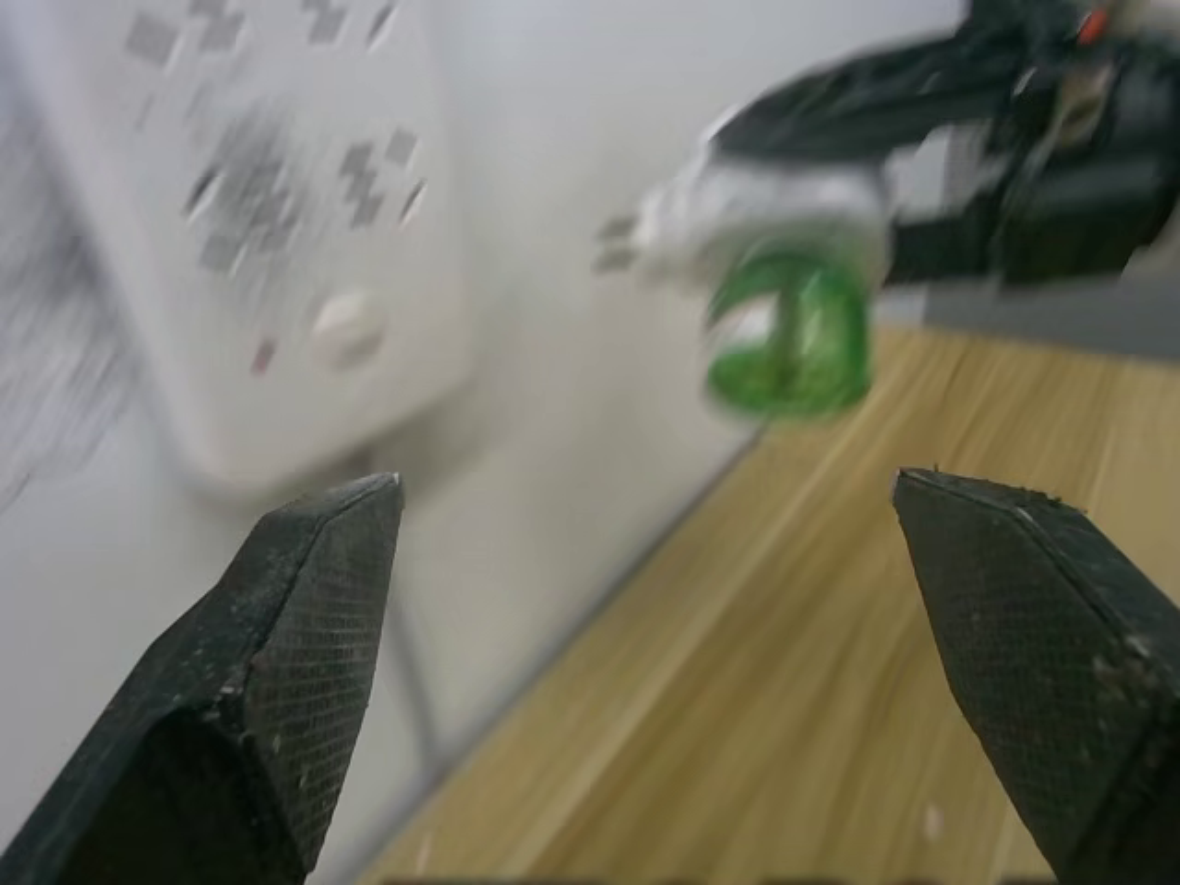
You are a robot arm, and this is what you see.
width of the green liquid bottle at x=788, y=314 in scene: 3.9cm.
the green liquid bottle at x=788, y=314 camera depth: 17.8cm.
